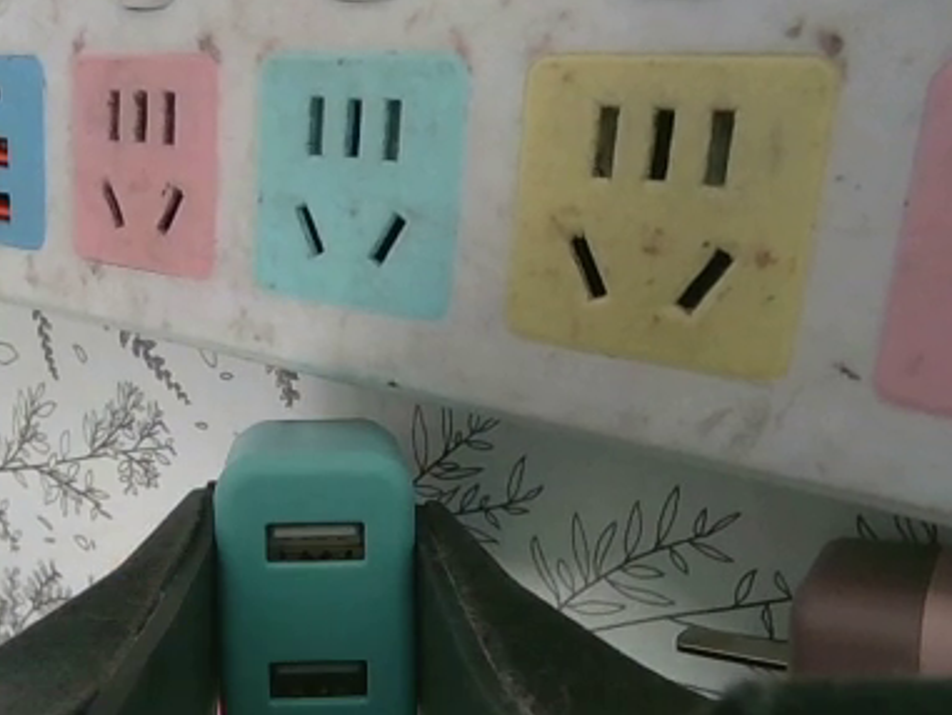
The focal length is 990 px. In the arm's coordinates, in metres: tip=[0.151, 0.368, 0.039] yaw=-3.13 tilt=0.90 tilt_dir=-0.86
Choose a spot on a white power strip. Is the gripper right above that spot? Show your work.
White power strip: at (403, 163)
Spot straight below the gripper: (428, 478)
Gap right in the picture ≈ 0.016 m (as if seen from straight overhead; perspective puts the point's pixel left of the landing spot)
Gap up in the picture ≈ 0.053 m
Picture right, in the arm's axes = (cos(yaw), sin(yaw)) = (cos(-3.13), sin(-3.13)) = (-1.000, -0.012)
Picture up, in the arm's axes = (-sin(yaw), cos(yaw)) = (0.012, -1.000)
Move = gap right × picture right + gap up × picture up = 0.016 × (-1.000, -0.012) + 0.053 × (0.012, -1.000) = (-0.015, -0.053) m
New position = tip + move = (0.151, 0.368) + (-0.015, -0.053) = (0.136, 0.315) m
Length of the move = √((-0.015)² + (-0.053)²) = 0.055 m
Lined up (within 0.02 m)? 0.055 ≥ 0.02, so no
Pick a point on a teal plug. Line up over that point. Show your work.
Teal plug: at (313, 493)
Spot straight below the gripper: (428, 478)
Gap right in the picture ≈ 0.015 m (as if seen from straight overhead; perspective puts the point's pixel left of the landing spot)
Gap up in the picture ≈ 0.013 m
Picture right, in the arm's axes = (cos(yaw), sin(yaw)) = (cos(-3.13), sin(-3.13)) = (-1.000, -0.012)
Picture up, in the arm's axes = (-sin(yaw), cos(yaw)) = (0.012, -1.000)
Move = gap right × picture right + gap up × picture up = 0.015 × (-1.000, -0.012) + 0.013 × (0.012, -1.000) = (-0.015, -0.013) m
New position = tip + move = (0.151, 0.368) + (-0.015, -0.013) = (0.136, 0.355) m
Length of the move = √((-0.015)² + (-0.013)²) = 0.01985 m
Lined up before moving (within 0.02 m)? 0.01985 < 0.02, so yes
